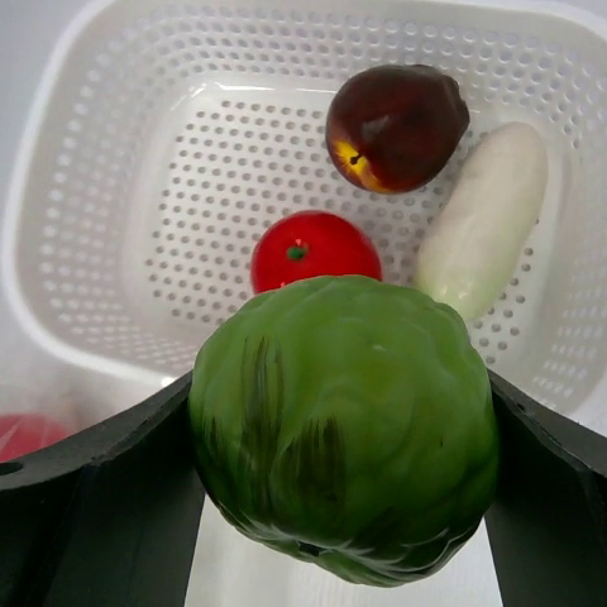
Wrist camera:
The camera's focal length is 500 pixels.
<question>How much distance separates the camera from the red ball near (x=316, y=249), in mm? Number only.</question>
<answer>273</answer>
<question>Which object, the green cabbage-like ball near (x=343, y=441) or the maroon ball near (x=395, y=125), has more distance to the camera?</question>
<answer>maroon ball</answer>
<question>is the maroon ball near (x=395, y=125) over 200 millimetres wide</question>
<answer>No</answer>
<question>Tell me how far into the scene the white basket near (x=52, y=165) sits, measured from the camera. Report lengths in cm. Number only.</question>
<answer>30.5</answer>
